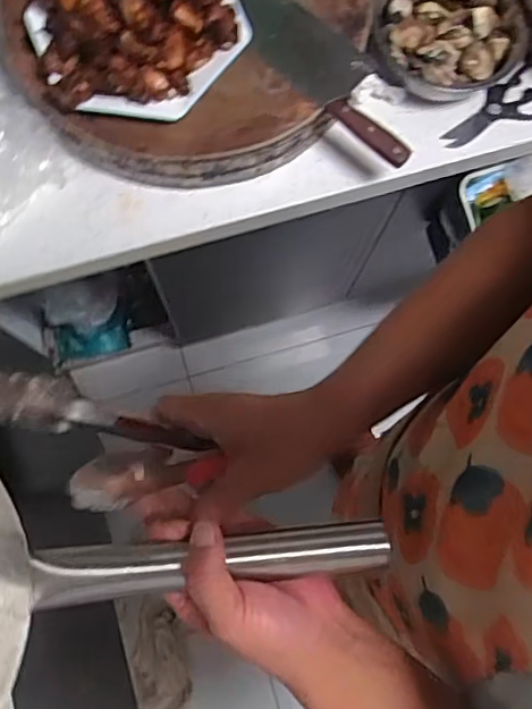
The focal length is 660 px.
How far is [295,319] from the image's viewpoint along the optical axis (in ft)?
5.354

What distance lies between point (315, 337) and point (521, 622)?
134.9 centimetres

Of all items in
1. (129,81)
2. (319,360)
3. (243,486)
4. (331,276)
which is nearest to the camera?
(243,486)

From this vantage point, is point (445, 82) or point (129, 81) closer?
point (129, 81)

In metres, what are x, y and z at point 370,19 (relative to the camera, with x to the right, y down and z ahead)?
(0.130, -0.416, 0.796)

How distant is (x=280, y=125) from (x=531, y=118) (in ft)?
1.151

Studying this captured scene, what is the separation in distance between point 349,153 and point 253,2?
0.222 metres

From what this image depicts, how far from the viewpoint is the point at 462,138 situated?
86.0cm

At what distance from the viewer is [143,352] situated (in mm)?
1566

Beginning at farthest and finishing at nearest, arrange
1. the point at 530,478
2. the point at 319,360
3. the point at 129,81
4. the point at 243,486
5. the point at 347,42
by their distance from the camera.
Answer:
the point at 319,360 → the point at 347,42 → the point at 129,81 → the point at 243,486 → the point at 530,478

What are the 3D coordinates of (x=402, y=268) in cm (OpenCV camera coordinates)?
(30.1, -19.2, 145.2)

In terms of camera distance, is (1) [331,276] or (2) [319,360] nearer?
(1) [331,276]

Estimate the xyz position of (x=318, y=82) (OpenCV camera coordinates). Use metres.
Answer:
(0.064, -0.333, 0.787)

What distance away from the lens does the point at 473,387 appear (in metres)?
0.455

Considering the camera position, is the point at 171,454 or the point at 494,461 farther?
the point at 171,454

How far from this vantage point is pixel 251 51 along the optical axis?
78.9cm

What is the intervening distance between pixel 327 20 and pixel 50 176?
1.310ft

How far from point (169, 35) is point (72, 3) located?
0.110 meters

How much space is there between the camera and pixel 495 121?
0.859 meters

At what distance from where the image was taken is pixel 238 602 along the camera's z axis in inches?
15.52

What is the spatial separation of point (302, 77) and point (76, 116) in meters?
0.276

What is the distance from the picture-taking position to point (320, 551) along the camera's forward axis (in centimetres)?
42.1

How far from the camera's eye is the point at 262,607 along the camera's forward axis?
1.323 feet
